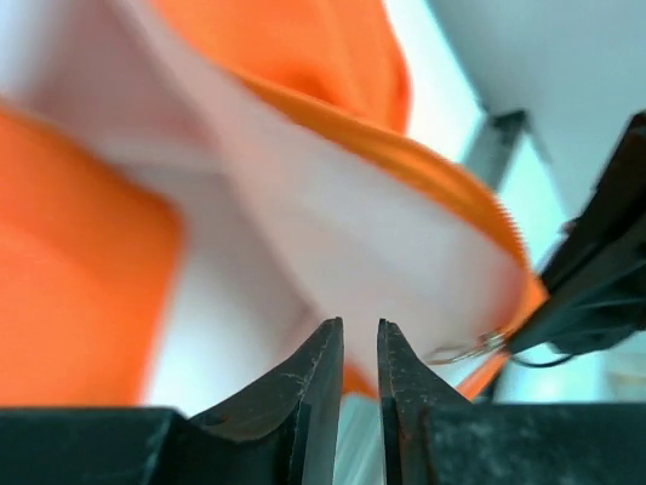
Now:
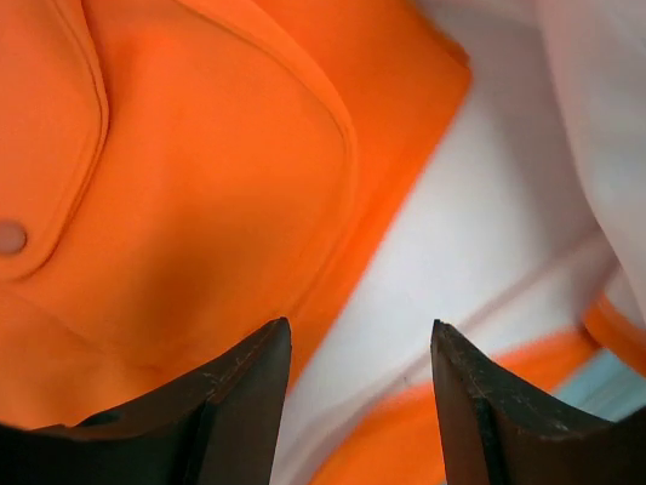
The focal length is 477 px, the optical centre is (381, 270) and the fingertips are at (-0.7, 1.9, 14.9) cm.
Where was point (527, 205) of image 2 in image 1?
[254, 311]
